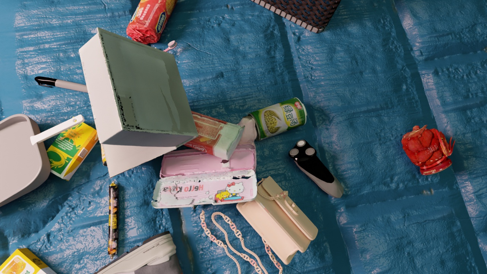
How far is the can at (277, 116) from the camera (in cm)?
79.1
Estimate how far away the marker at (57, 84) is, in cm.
76.4
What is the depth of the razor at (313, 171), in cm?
78.5
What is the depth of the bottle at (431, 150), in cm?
81.7
